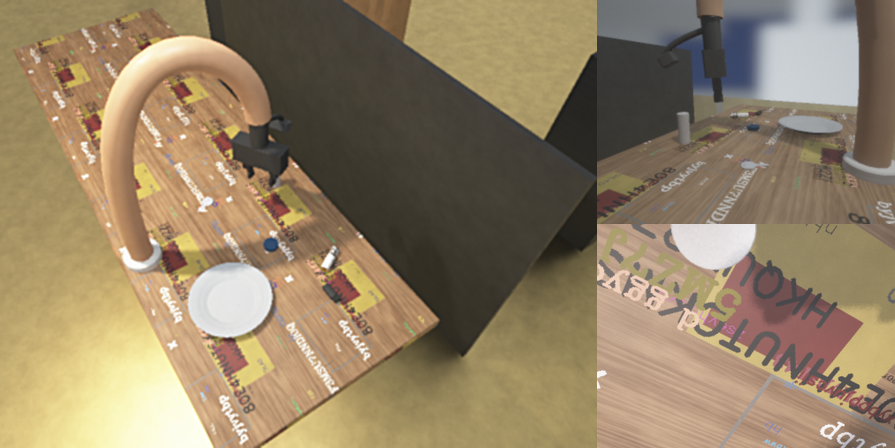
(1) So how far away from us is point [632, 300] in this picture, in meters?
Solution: I'd estimate 0.194 m.
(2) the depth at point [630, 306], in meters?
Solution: It's about 0.196 m away.
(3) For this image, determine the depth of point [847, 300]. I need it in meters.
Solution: Maybe 0.197 m.
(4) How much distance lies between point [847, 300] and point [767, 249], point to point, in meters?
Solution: Estimated: 0.055 m.
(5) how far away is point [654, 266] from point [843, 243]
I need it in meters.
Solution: I'd say 0.102 m.
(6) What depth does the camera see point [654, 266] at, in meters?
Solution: 0.186 m from the camera.
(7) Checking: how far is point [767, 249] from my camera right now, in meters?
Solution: That's 0.183 m.
